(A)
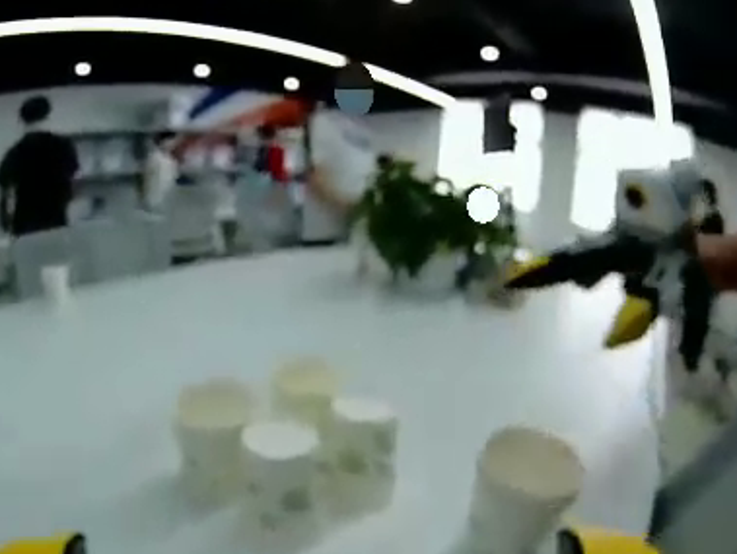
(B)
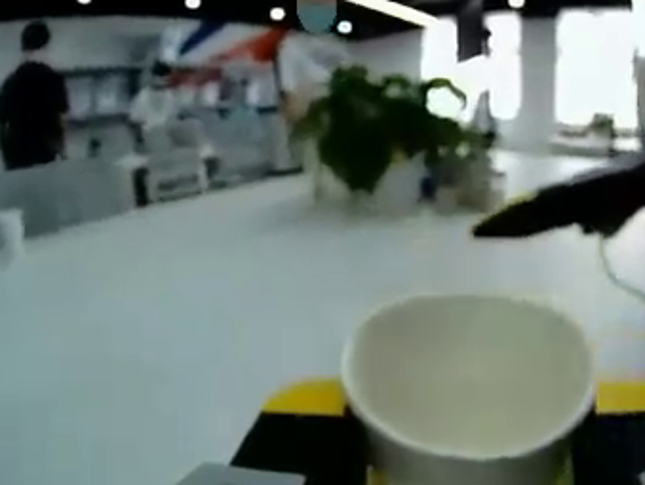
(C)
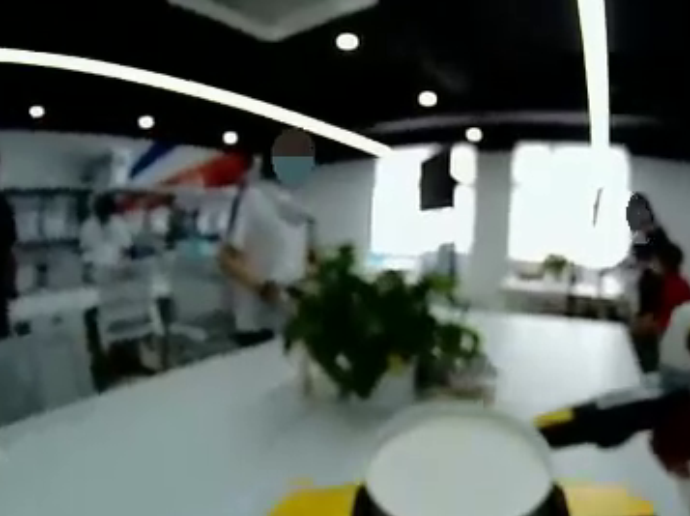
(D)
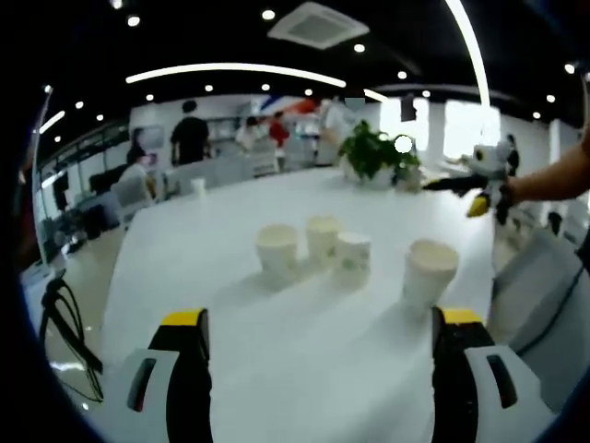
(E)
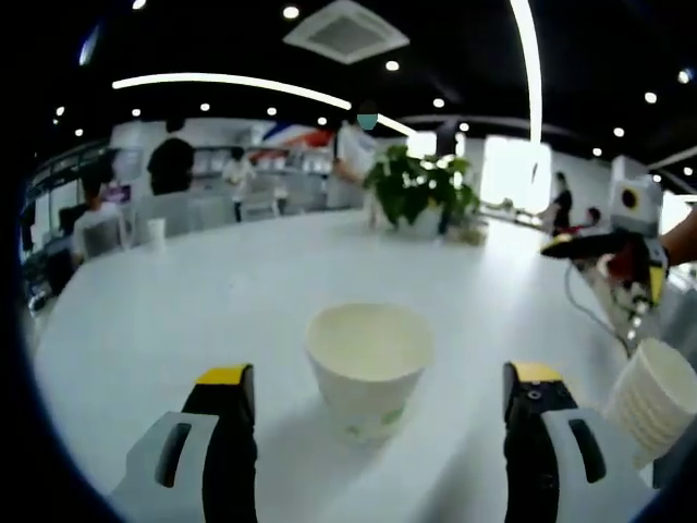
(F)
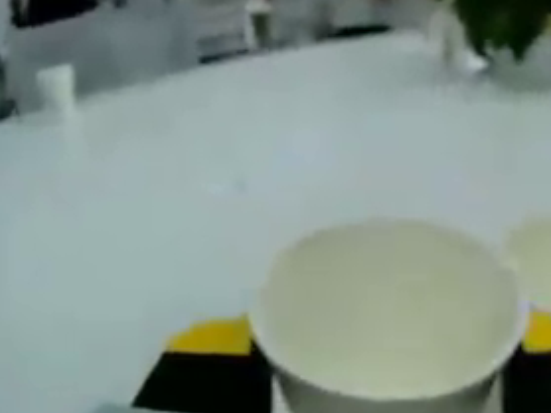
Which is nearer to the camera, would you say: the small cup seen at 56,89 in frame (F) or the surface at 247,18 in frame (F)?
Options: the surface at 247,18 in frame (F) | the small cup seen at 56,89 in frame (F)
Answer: the small cup seen at 56,89 in frame (F)
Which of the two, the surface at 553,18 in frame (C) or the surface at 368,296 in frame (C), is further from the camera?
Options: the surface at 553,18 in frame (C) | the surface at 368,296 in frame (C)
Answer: the surface at 553,18 in frame (C)
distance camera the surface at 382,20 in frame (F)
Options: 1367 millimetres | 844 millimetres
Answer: 1367 millimetres
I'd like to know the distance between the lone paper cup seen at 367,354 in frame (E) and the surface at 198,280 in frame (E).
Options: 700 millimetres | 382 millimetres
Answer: 382 millimetres
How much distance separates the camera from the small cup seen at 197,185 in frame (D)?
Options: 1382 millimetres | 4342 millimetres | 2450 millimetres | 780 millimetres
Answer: 780 millimetres
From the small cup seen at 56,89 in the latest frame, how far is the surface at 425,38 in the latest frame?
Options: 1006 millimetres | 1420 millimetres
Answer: 1006 millimetres
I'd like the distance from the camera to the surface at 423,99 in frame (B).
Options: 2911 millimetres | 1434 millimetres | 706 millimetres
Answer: 706 millimetres
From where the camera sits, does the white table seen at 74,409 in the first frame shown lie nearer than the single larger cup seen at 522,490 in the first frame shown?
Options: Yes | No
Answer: No
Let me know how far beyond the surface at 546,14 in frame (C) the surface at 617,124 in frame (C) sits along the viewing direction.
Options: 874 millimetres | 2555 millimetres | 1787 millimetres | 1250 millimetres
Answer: 1250 millimetres
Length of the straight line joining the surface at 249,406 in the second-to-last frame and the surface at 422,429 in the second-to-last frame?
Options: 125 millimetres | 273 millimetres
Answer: 125 millimetres
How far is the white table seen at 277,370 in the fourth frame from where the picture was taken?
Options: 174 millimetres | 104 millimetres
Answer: 174 millimetres
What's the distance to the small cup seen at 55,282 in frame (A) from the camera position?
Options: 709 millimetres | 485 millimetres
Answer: 709 millimetres
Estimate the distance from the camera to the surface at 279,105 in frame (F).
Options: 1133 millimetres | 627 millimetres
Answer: 627 millimetres
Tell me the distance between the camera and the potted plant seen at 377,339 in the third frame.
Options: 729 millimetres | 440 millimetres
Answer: 729 millimetres
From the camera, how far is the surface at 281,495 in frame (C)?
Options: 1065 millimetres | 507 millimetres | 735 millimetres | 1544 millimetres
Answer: 507 millimetres
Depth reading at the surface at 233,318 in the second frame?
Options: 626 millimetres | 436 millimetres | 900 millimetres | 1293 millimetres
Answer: 436 millimetres
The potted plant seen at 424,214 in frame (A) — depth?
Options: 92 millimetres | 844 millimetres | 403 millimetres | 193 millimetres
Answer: 844 millimetres
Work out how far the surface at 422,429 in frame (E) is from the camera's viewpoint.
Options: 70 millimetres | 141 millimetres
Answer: 141 millimetres
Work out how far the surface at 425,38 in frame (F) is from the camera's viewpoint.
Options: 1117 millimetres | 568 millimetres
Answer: 1117 millimetres
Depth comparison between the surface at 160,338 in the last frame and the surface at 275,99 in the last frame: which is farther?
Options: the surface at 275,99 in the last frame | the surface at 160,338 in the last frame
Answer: the surface at 275,99 in the last frame
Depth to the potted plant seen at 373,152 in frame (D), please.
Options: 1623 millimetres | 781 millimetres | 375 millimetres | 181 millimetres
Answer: 781 millimetres
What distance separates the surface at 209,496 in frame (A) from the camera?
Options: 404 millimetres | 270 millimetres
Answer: 270 millimetres
